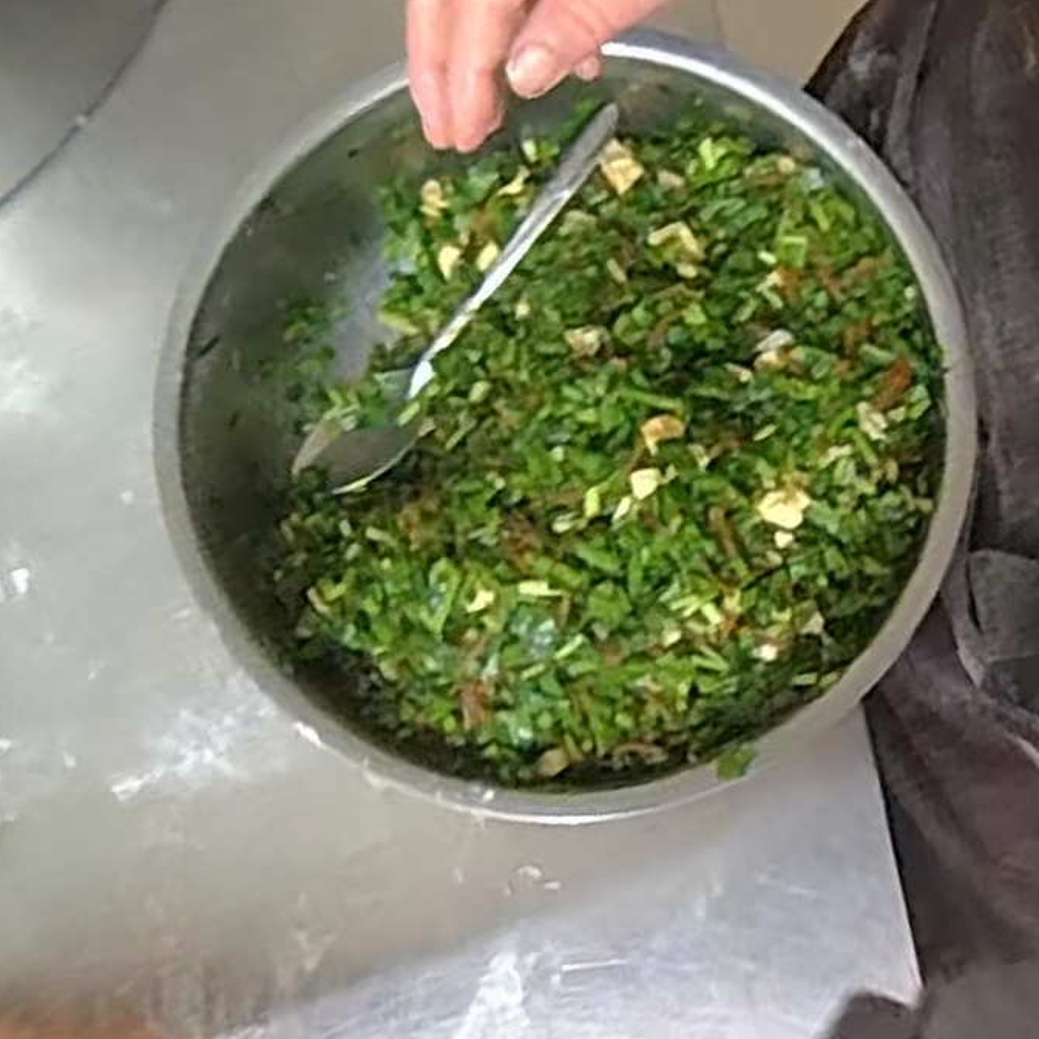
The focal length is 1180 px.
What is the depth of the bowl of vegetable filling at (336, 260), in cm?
39.8
